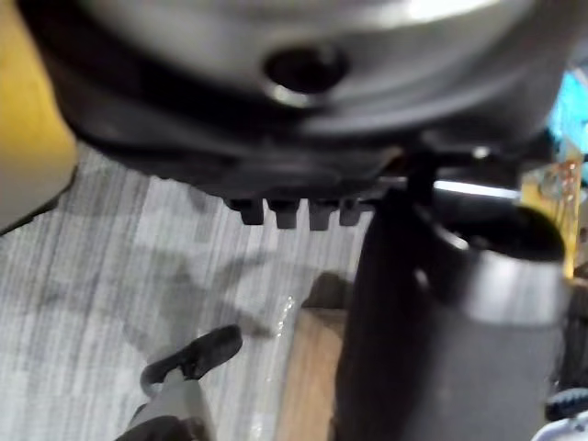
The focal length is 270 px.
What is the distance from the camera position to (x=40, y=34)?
0.043 m

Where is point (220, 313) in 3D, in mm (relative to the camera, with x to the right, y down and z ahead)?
(-194, 173, 623)

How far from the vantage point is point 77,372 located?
21.48 inches

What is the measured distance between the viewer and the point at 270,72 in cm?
4.4

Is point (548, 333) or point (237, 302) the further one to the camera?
point (237, 302)

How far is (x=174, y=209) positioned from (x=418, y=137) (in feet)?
2.049

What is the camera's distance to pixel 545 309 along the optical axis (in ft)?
0.146

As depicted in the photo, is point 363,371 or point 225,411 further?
point 225,411

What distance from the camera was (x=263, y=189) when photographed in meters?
0.078

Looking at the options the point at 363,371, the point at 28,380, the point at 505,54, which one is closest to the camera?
the point at 505,54

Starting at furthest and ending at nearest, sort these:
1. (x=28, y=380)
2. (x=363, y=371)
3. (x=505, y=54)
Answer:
1. (x=28, y=380)
2. (x=363, y=371)
3. (x=505, y=54)

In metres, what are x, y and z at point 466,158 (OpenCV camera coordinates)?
(0.031, -0.015, 0.054)

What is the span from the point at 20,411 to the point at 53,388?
0.071 m

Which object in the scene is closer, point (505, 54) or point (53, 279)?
point (505, 54)

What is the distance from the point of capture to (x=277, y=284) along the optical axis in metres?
0.660

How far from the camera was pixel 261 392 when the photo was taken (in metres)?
0.642

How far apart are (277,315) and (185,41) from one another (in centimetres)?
66.0

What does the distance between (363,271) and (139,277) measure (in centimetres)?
63.1

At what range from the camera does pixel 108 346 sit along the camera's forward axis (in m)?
0.564

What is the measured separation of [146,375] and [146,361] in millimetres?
40

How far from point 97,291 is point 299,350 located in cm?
42.9

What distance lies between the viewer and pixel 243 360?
632 mm

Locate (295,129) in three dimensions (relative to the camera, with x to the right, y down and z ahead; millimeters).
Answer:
(-2, -20, 50)
